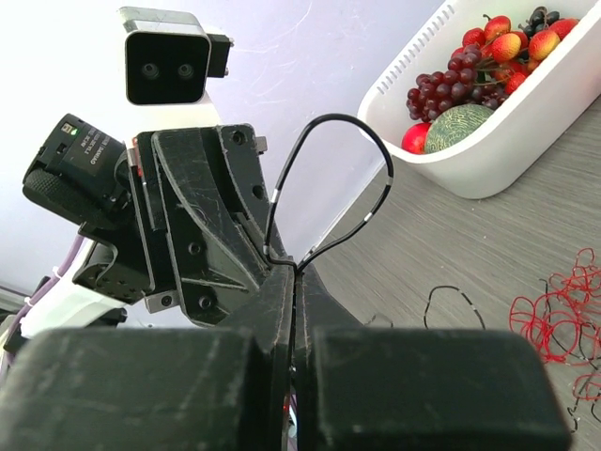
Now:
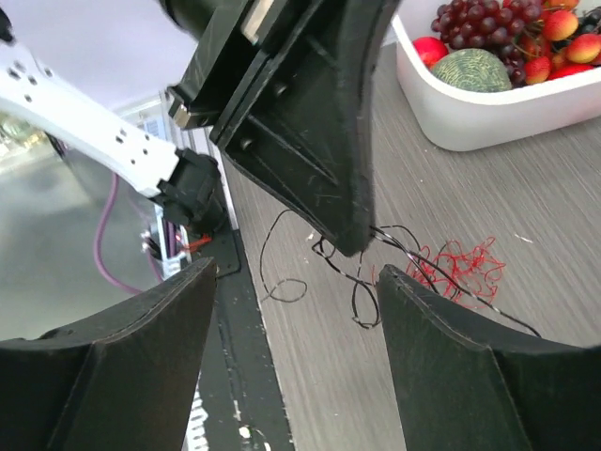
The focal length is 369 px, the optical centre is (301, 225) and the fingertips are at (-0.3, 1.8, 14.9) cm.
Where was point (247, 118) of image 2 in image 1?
[184, 282]
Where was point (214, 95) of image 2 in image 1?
[167, 278]
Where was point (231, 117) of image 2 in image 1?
[179, 288]
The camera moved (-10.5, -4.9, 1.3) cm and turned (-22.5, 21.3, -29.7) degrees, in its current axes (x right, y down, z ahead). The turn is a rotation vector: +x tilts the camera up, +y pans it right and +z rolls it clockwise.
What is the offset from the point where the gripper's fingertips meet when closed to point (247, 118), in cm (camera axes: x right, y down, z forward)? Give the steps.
Same point in image 1: (184, 282)
Lens distortion: small
Without the rotation = (184, 282) rotated by (22.5, -21.3, 29.7) degrees = (21, 6)
Disparity in x = 21 - 247 = -226 px
Pixels from centre = 21 - 301 = -280 px
Depth = (focal length · move right - pixels from centre · move ahead) / disparity = (369 · (-10.5) - (-280) · 1.3) / (-226) = (-3874.5 - (-364)) / (-226) = -3510.5 / (-226) = 15.5 cm
Right of the camera = (x - centre x) · depth / focal length = (247 - 301) · 15.5 / 369 = -2.3 cm
Down from the camera = (y - centre y) · depth / focal length = (118 - 225) · 15.5 / 369 = -4.5 cm
Offset = (right, down, depth) - fingertips = (-2.3, -4.5, 15.5) - (-0.3, 1.8, 14.9) = (-2.0, -6.3, 0.6) cm
Is that point where the fingertips would close? no
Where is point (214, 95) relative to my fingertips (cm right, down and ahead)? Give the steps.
Same point in image 1: (167, 278)
Lens distortion: small
Without the rotation = (167, 278) rotated by (22.5, -21.3, 29.7) degrees = (-4, -14)
Disparity in x = -4 - 214 = -218 px
Pixels from centre = -4 - 301 = -305 px
Depth = (focal length · move right - pixels from centre · move ahead) / disparity = (369 · (-10.5) - (-305) · 1.3) / (-218) = (-3874.5 - (-396.5)) / (-218) = -3478 / (-218) = 16.0 cm
Right of the camera = (x - centre x) · depth / focal length = (214 - 301) · 16.0 / 369 = -3.8 cm
Down from the camera = (y - centre y) · depth / focal length = (95 - 225) · 16.0 / 369 = -5.6 cm
Offset = (right, down, depth) - fingertips = (-3.8, -5.6, 16.0) - (-0.3, 1.8, 14.9) = (-3.5, -7.4, 1.1) cm
Is that point where the fingertips would close? no
